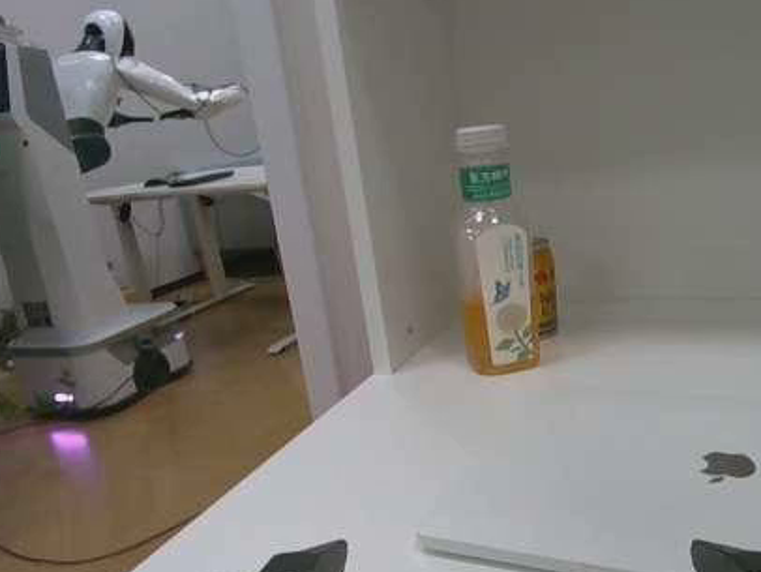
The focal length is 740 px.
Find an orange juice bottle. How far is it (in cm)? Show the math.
Pixel: (493, 239)
Edge pixels: (485, 127), (505, 372)
Apparent span = sqrt((505 - 485)^2 + (372 - 127)^2) = 246 px
Actual span: about 20.0 cm
Depth = focal length * actual span / apparent span = 740 * 20.0 / 246 = 60.2 cm
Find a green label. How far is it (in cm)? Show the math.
Pixel: (482, 182)
Edge pixels: (462, 185), (508, 181)
Apparent span = sqrt((508 - 462)^2 + (185 - 181)^2) = 46 px
Actual span: about 3.8 cm
Depth = focal length * actual span / apparent span = 740 * 3.8 / 46 = 61.1 cm
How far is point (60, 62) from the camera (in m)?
2.710
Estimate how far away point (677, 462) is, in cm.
43.9
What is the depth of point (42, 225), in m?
2.530
